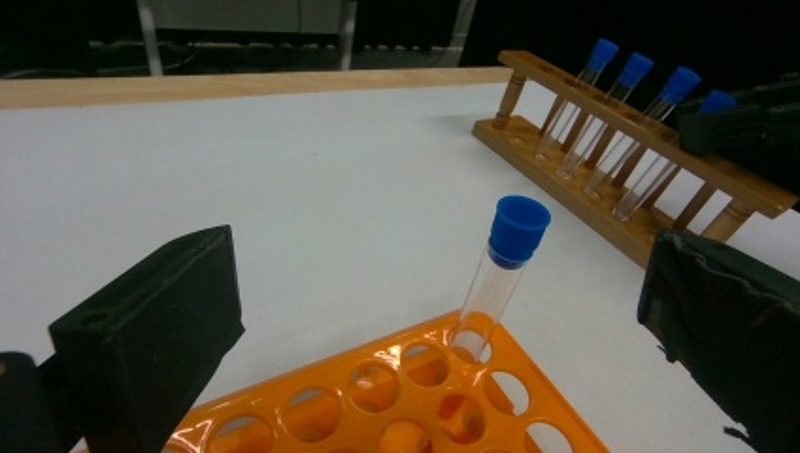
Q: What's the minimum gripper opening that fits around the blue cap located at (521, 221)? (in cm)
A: 1.5cm
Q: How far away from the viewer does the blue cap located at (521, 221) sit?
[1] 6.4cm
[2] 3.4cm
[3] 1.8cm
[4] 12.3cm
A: [4]
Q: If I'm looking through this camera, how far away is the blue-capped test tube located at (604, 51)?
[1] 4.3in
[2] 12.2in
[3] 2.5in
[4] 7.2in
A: [2]
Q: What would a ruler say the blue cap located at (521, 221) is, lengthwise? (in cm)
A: 2.2cm
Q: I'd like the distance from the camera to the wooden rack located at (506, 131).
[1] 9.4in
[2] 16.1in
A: [2]
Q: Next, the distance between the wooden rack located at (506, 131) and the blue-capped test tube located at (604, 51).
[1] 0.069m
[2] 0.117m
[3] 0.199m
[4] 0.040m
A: [2]
